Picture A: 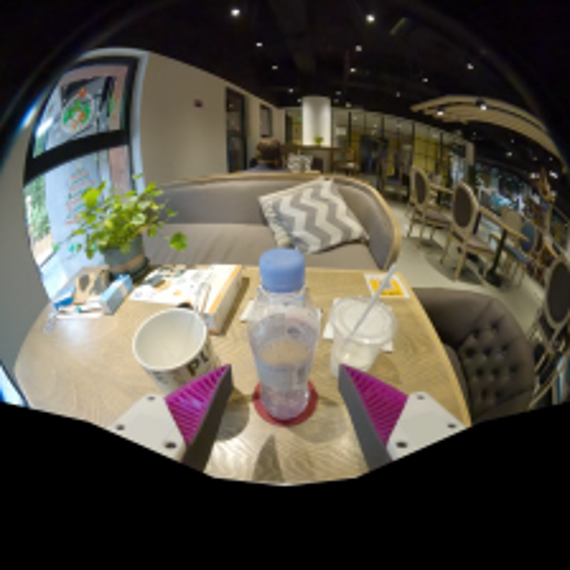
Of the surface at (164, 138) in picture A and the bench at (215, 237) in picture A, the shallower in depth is the bench at (215, 237) in picture A.
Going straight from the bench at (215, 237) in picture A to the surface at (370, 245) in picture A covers 0.89 meters.
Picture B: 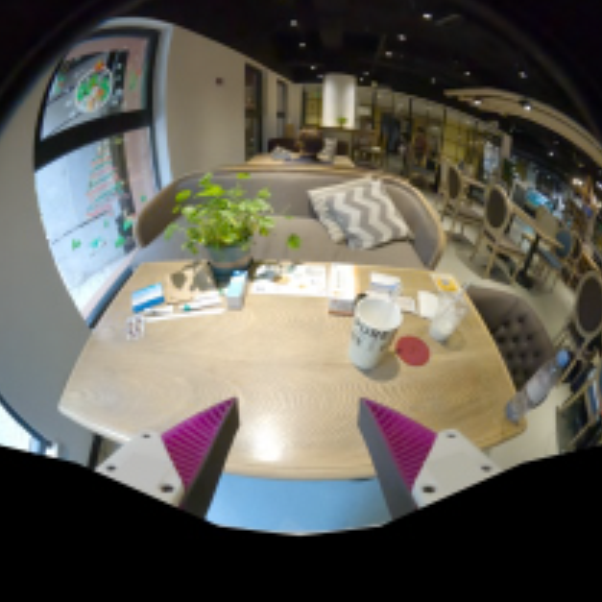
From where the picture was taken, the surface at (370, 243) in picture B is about 1.34 meters away.
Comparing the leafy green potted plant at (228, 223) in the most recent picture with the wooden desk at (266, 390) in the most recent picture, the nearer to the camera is the wooden desk.
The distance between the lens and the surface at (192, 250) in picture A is 1.15 meters.
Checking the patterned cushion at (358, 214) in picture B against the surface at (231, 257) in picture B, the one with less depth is the surface at (231, 257) in picture B.
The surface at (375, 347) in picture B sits 0.45 meters from the camera.
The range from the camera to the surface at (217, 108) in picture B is 1.99 meters.
